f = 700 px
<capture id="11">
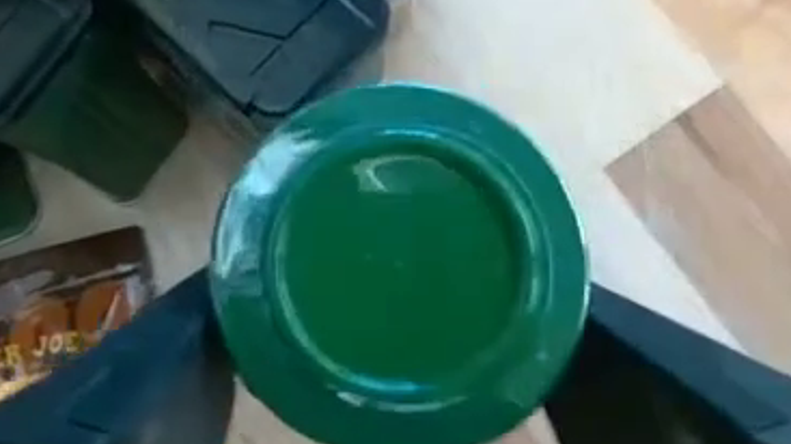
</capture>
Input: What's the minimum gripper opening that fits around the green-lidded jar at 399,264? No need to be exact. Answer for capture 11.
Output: 4 centimeters
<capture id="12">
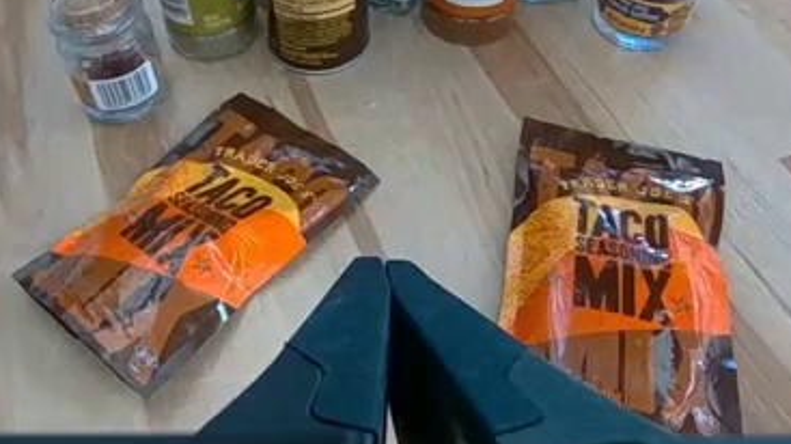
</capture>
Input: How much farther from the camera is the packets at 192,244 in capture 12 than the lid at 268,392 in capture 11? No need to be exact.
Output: 17 centimeters
